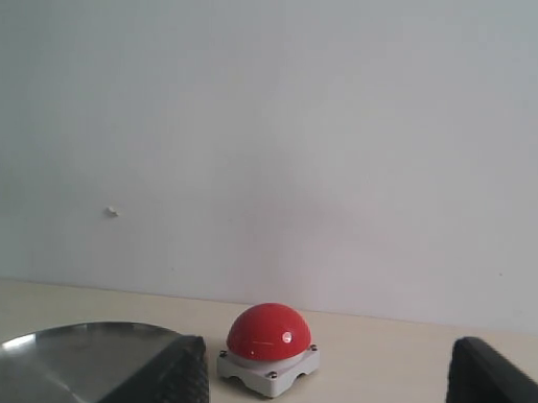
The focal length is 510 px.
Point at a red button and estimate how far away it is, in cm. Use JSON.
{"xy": [271, 333], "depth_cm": 52.6}
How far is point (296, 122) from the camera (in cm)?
65.5
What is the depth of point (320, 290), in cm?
71.8
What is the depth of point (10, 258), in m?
0.805
